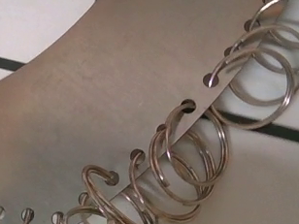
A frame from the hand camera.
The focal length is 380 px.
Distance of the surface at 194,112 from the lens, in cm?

11.7 cm

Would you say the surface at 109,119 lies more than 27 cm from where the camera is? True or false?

False

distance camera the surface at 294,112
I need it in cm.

11.4 cm

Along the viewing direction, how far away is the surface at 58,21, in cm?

13.1 cm

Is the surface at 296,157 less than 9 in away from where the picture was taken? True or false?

True

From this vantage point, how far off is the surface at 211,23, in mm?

124 mm

